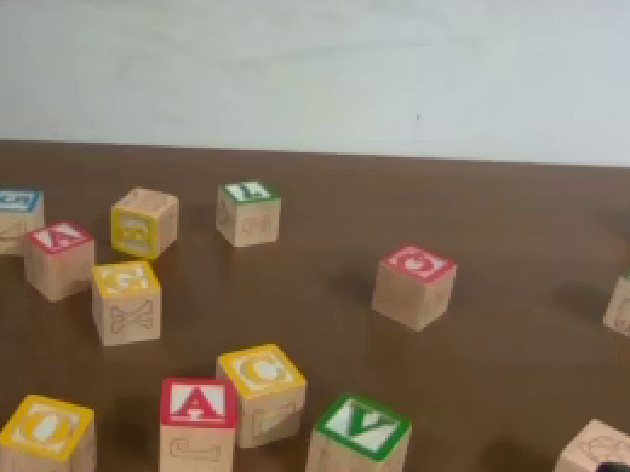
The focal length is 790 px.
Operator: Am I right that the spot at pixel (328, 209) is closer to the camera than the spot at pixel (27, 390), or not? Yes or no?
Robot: No.
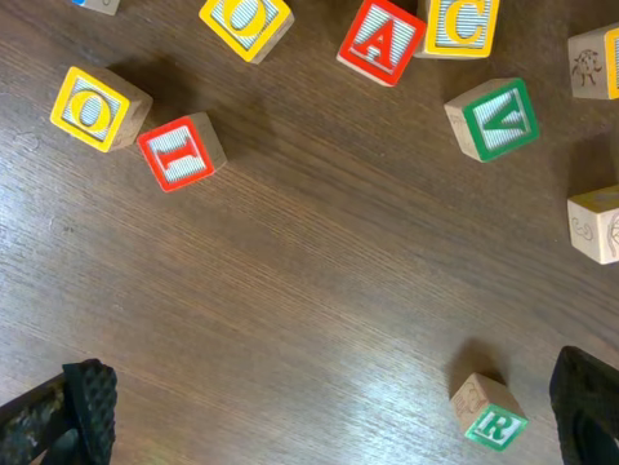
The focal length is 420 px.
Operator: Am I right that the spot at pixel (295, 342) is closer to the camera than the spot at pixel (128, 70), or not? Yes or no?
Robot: No.
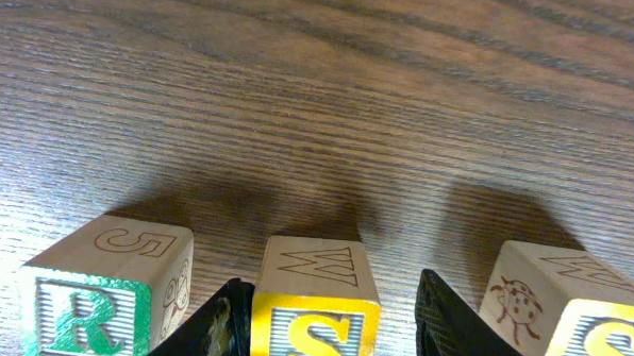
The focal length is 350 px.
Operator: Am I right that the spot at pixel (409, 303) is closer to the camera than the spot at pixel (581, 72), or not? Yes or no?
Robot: No.
